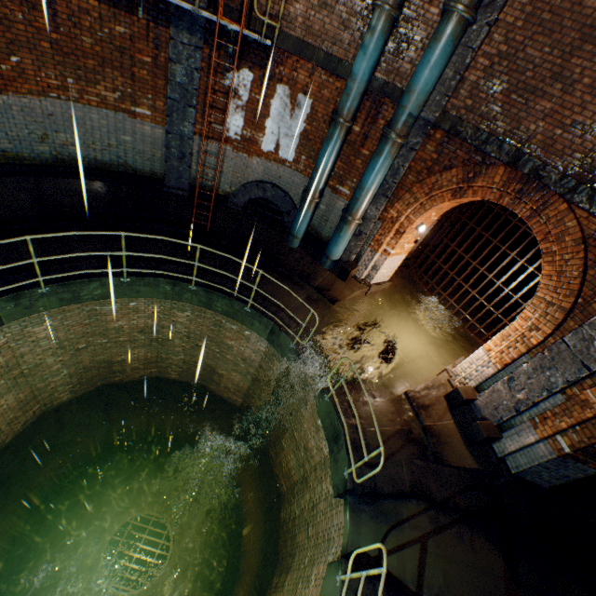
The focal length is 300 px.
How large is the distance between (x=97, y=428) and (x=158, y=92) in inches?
455

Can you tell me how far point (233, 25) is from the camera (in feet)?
18.4

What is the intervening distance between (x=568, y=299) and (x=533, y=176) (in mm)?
2401

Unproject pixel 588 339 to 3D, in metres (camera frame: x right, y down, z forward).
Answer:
(4.91, 0.70, 5.05)

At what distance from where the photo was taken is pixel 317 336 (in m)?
7.50

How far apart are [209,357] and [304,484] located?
184 inches

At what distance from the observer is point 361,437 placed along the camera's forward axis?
16.8 ft

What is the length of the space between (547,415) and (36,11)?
12.2 meters

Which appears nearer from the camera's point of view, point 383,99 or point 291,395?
point 383,99

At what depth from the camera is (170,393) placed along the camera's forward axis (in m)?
11.3

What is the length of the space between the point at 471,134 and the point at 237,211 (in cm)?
638

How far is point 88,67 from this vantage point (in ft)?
21.3

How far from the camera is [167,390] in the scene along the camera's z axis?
36.6 ft

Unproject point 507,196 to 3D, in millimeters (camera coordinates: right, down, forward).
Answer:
(4341, -2089, 6160)

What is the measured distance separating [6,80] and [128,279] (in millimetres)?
4538

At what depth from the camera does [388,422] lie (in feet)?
20.9

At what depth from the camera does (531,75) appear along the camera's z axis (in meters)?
5.45

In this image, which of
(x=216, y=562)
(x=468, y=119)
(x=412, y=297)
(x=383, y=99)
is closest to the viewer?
(x=468, y=119)

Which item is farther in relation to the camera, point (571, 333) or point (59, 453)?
point (59, 453)

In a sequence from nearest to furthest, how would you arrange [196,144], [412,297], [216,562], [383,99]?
[383,99] < [196,144] < [412,297] < [216,562]

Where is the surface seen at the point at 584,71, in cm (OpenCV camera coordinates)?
(479, -380, 499)

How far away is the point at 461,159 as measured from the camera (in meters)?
6.57

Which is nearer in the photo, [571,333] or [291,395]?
[571,333]
